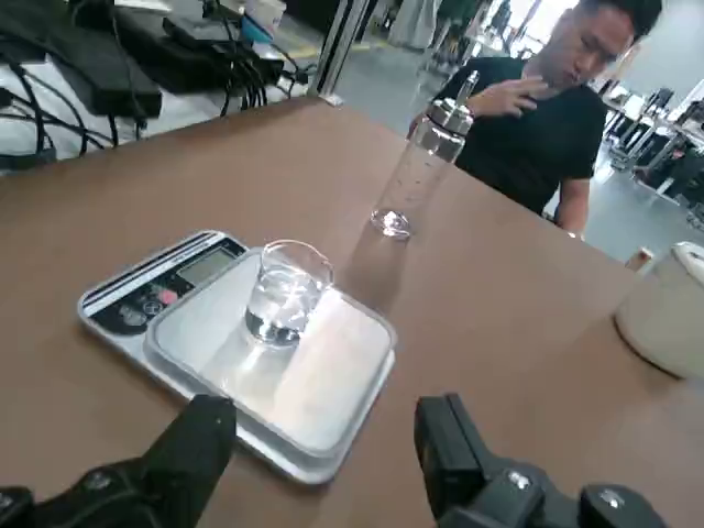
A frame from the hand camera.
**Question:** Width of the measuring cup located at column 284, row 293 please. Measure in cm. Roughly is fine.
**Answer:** ~4 cm

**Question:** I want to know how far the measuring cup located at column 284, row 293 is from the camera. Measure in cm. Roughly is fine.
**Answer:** ~28 cm

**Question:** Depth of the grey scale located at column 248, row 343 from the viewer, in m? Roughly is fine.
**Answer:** ~0.30 m

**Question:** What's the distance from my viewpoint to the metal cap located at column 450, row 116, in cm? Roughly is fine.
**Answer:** ~46 cm

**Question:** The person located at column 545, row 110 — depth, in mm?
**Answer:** ~1171 mm

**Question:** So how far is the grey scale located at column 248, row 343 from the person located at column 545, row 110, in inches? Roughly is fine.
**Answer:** ~46 in

